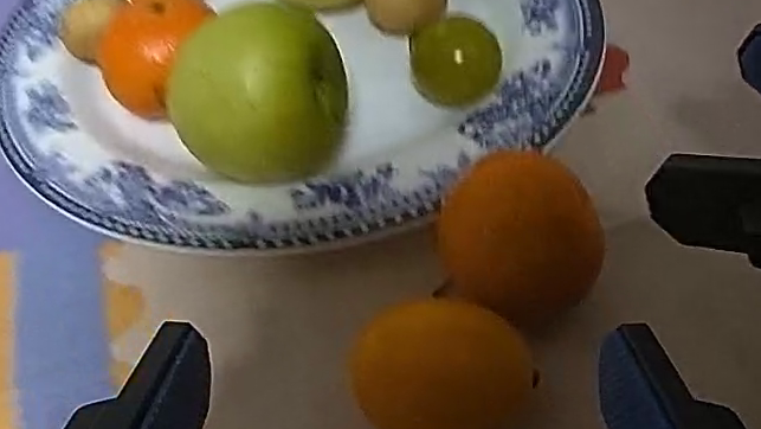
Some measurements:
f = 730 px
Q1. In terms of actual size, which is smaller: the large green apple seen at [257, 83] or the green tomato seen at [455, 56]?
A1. the green tomato

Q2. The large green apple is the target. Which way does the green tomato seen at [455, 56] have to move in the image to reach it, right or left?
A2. left

